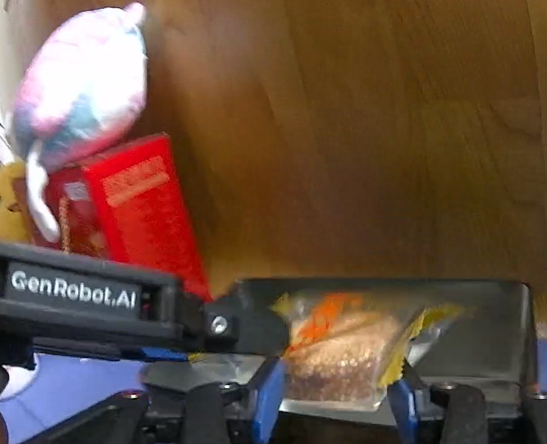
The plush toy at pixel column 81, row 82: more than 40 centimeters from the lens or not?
no
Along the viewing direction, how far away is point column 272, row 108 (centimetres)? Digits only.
35.3
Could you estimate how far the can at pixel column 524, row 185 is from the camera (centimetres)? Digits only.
not found
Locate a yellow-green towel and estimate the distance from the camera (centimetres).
no yellow-green towel in this image
